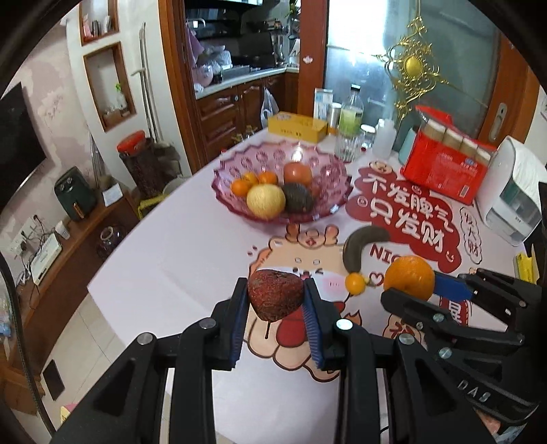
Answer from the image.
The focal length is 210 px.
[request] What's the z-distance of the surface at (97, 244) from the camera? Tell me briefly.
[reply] 0.884 metres.
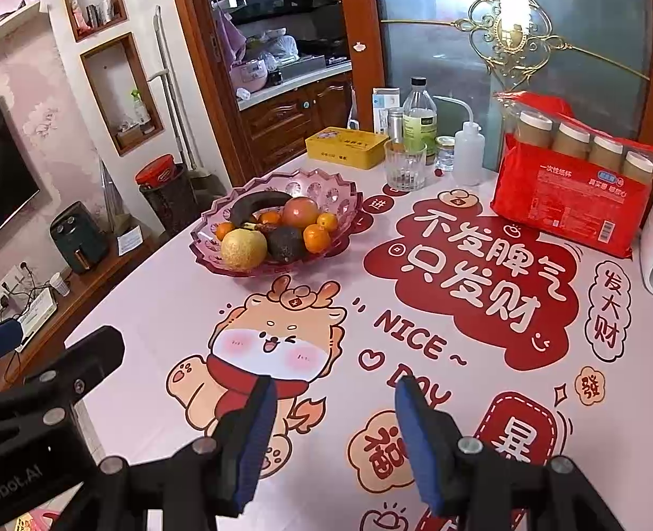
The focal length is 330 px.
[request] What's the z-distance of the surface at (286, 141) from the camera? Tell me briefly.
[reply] 1.642 metres.
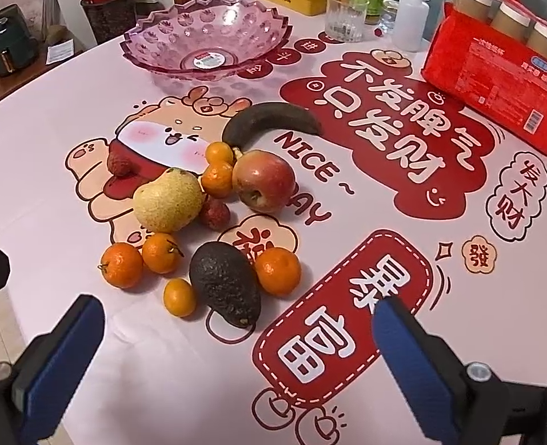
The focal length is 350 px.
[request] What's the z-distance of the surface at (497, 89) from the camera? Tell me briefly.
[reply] 0.454 metres.
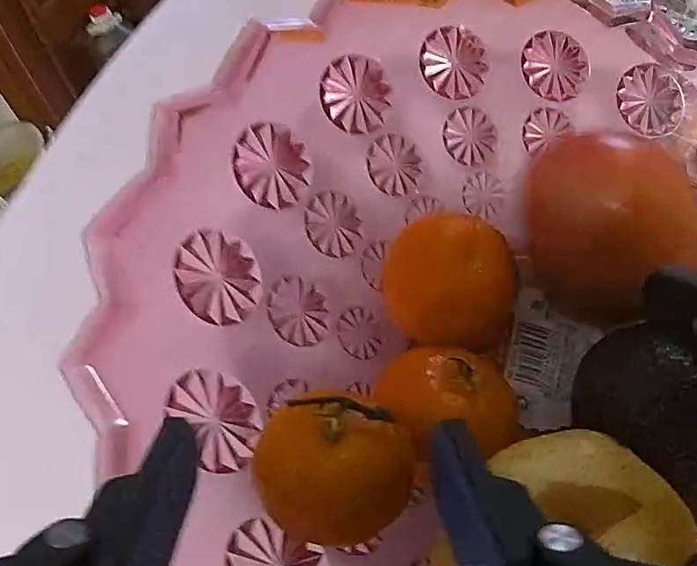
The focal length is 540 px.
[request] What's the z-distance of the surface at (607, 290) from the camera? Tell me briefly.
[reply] 0.155 metres.
